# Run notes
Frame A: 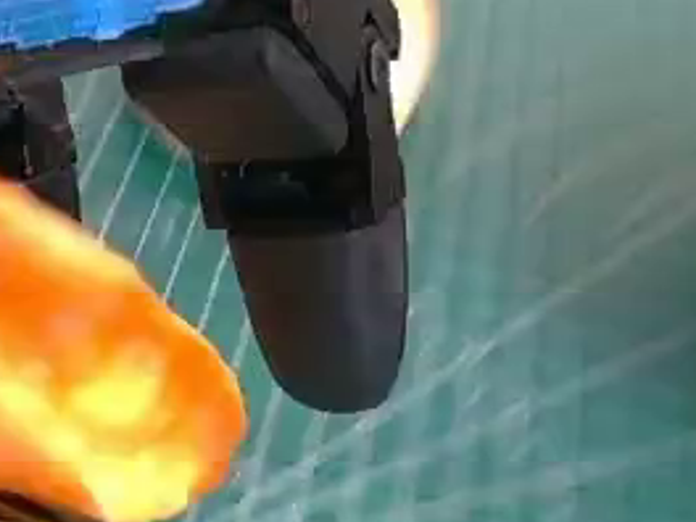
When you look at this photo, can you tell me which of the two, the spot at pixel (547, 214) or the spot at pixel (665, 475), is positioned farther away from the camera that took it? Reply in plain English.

The spot at pixel (547, 214) is deeper.

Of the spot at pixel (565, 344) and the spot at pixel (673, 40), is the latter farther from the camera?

Yes.

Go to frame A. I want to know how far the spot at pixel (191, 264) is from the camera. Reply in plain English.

Approximately 23.0 cm.

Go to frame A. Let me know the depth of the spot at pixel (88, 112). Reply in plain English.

25.6 cm, roughly.

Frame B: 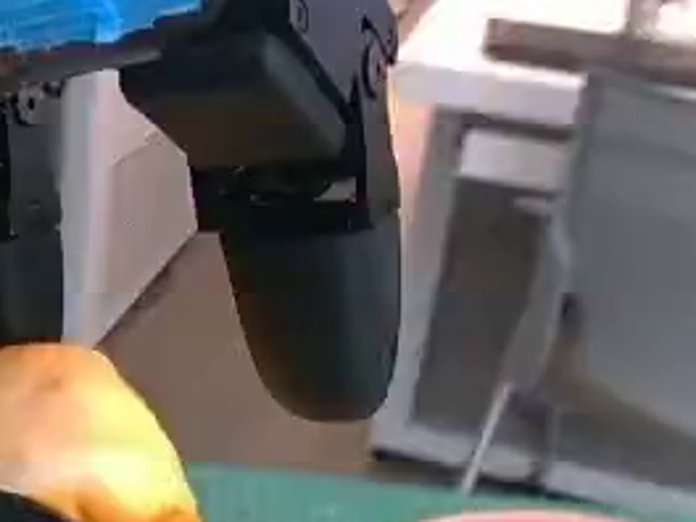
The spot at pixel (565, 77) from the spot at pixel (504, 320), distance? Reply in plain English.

About 51.7 cm, straight-line.

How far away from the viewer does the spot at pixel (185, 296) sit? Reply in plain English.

Roughly 225.4 cm from the viewpoint.

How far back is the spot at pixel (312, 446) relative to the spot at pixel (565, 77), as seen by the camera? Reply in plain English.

It's 54.0 cm deeper.

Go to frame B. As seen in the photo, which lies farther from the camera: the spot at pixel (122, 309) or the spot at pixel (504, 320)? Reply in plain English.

That's the spot at pixel (122, 309).

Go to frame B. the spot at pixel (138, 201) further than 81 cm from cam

Yes.

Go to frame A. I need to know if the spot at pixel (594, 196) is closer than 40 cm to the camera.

Yes.

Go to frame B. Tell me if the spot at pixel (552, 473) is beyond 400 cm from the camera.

No.

